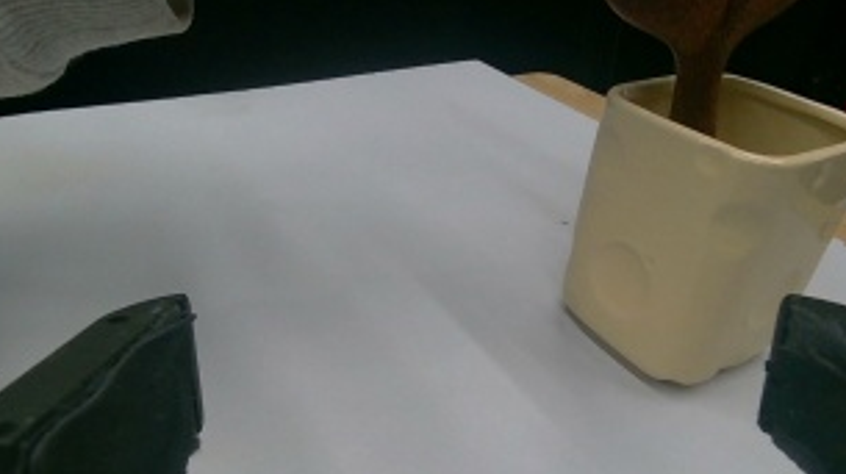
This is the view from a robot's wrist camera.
### How big is the cream square cup along its longest side? Give it in inches. No need to be exact. Number only.
5

### I'm curious how wide the cream square cup is. Give it in inches. No need to be exact. Number only.
4

